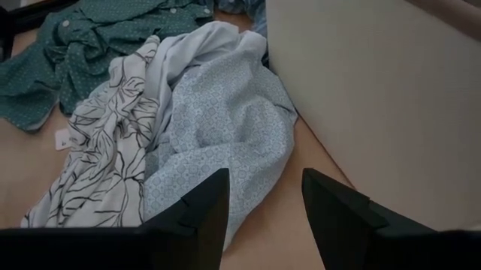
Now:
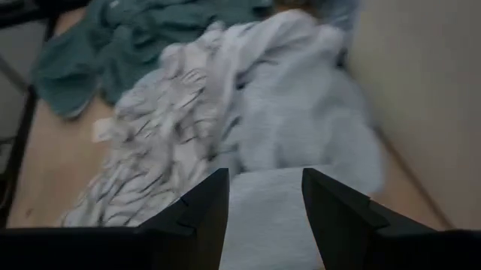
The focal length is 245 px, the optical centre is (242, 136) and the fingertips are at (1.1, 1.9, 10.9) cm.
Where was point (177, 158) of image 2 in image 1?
[121, 149]
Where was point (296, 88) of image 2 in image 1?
[215, 84]
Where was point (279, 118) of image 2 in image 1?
[198, 109]
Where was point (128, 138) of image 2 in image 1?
[85, 140]
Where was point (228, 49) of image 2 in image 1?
[162, 57]
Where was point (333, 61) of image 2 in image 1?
[257, 61]
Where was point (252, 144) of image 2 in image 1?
[178, 131]
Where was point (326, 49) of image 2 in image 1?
[247, 51]
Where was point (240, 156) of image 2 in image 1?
[171, 142]
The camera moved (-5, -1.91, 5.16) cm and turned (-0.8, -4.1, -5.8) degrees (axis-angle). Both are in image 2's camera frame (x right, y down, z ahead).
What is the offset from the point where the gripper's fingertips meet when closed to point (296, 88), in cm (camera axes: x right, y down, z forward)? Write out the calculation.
Match in image 1: (215, 84)
Lens distortion: small
Without the rotation = (215, 84) rotated by (0.8, 4.1, 5.8) degrees = (238, 79)
Parallax in x = 238 - 296 = -58 px
Pixels from centre = 238 - 242 = -4 px
Depth = (focal length * move right - pixels from centre * move ahead) / parallax = (245 * (-5) - (-4) * 5.16) / (-58) = (-1225 - (-20.64)) / (-58) = -1204.36 / (-58) = 20.8 cm
Right of the camera = (x - centre x) * depth / focal length = (296 - 242) * 20.8 / 245 = 4.6 cm
Down from the camera = (y - centre y) * depth / focal length = (88 - 136) * 20.8 / 245 = -4.1 cm
From the fingertips = (right, down, depth) - fingertips = (4.6, -4.1, 20.8) - (1.1, 1.9, 10.9) = (3.5, -6.0, 9.9) cm
Would the fingertips close on that exact spot? no
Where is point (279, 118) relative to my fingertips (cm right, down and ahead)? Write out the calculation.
Match in image 1: (198, 109)
Lens distortion: small
Without the rotation = (198, 109) rotated by (0.8, 4.1, 5.8) degrees = (219, 102)
Parallax in x = 219 - 279 = -60 px
Pixels from centre = 219 - 242 = -23 px
Depth = (focal length * move right - pixels from centre * move ahead) / parallax = (245 * (-5) - (-23) * 5.16) / (-60) = (-1225 - (-118.68)) / (-60) = -1106.32 / (-60) = 18.4 cm
Right of the camera = (x - centre x) * depth / focal length = (279 - 242) * 18.4 / 245 = 2.8 cm
Down from the camera = (y - centre y) * depth / focal length = (118 - 136) * 18.4 / 245 = -1.4 cm
From the fingertips = (right, down, depth) - fingertips = (2.8, -1.4, 18.4) - (1.1, 1.9, 10.9) = (1.7, -3.3, 7.5) cm
Would the fingertips close on that exact spot? no
